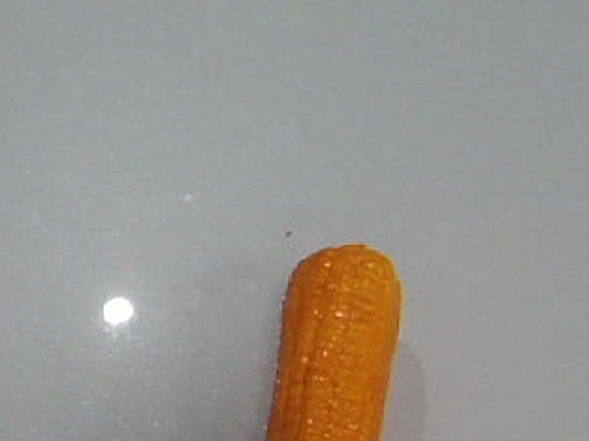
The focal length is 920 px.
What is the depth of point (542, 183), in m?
0.409
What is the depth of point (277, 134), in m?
0.432
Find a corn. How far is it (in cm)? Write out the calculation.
Pixel: (341, 306)
Endpoints: (269, 424), (377, 439)
Size in the image = sqrt((377 - 269)**2 + (439 - 424)**2) = 109 px
True size ~ 3.7 cm
Distance = focal length * true size / size in the image = 920 * 3.7 / 109 = 31.2 cm
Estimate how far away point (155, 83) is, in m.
0.453
